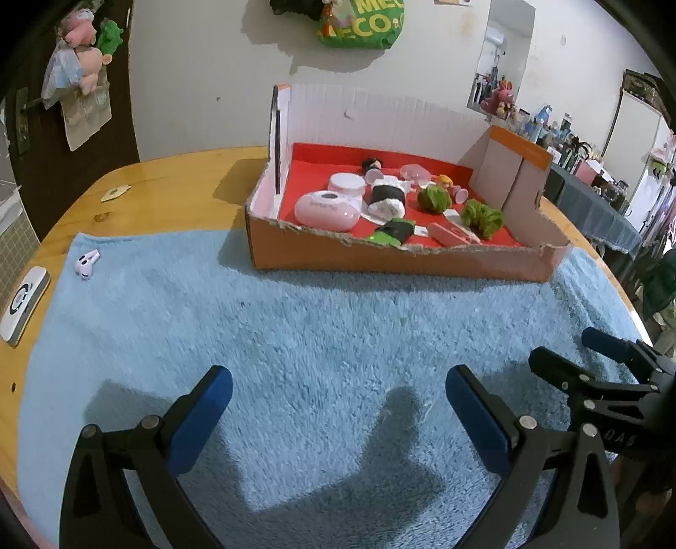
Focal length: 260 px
Prompt: Point [255, 423] — depth in mm? Reply in plain English.
Response: The camera is 109 mm from point [255, 423].

Prompt: Point [190, 400] — depth in mm? Reply in plain English.
Response: The camera is 75 mm from point [190, 400].

Prompt: Point [166, 160] — depth in mm? Reply in plain English.
Response: The camera is 329 mm from point [166, 160].

Prompt: Point [246, 247] — depth in mm? Reply in plain English.
Response: The camera is 189 mm from point [246, 247].

Prompt: Point [329, 322] — depth in mm? Reply in plain English.
Response: The camera is 153 mm from point [329, 322].

Prompt: Point [424, 460] — depth in mm? Reply in plain English.
Response: The camera is 104 mm from point [424, 460].

Prompt: Estimate, in the real 3D scene, the distance from point [246, 247] to point [337, 256]. [mm] Reply in plain English.
Response: Best guess: 79 mm.

